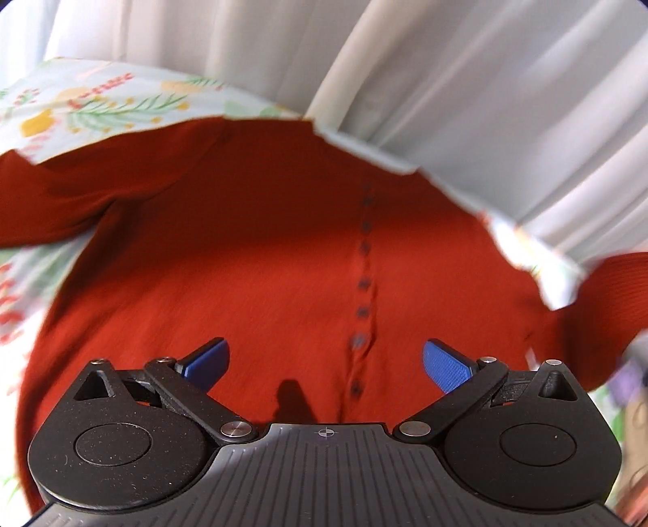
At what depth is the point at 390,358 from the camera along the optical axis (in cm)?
23.7

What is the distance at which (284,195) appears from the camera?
30.0 centimetres

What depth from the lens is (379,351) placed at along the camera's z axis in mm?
239

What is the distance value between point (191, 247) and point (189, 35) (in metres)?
0.363

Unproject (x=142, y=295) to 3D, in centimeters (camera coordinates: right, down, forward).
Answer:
(-13.5, 2.0, 19.5)

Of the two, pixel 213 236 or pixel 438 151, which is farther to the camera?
pixel 438 151

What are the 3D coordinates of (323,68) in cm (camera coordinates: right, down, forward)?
(-0.5, -28.1, 36.6)

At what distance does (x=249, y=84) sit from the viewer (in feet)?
1.282

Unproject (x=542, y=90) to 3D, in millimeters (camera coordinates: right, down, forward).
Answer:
(310, -257, 303)

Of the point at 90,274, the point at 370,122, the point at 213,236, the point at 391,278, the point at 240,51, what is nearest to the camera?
the point at 90,274

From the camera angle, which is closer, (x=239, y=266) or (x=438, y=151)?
(x=239, y=266)

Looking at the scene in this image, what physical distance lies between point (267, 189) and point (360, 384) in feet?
0.665

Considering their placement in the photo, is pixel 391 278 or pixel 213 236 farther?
pixel 391 278

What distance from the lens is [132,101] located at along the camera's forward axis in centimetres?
29.6

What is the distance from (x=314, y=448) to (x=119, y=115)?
0.407 metres

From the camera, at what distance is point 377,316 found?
25.6 centimetres

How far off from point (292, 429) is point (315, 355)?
16.3cm

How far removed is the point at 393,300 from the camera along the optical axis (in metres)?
0.271

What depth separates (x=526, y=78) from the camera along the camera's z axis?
11.75 inches

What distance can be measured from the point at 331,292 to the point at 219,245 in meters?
0.100

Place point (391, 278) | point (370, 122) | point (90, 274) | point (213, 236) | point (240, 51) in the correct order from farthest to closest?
point (370, 122)
point (240, 51)
point (391, 278)
point (213, 236)
point (90, 274)

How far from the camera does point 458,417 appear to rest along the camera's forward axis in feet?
0.212

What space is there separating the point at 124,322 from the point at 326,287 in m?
0.163
